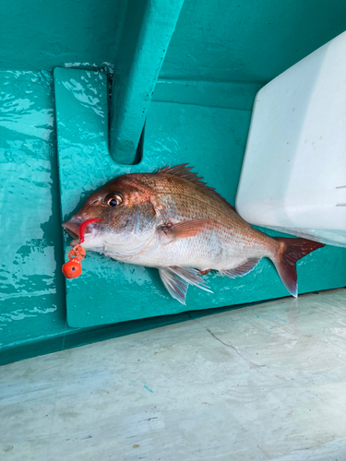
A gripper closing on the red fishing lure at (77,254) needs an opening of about 2.6 cm.
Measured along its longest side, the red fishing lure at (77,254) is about 10.5 cm.
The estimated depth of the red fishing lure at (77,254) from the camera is 65.5 cm.
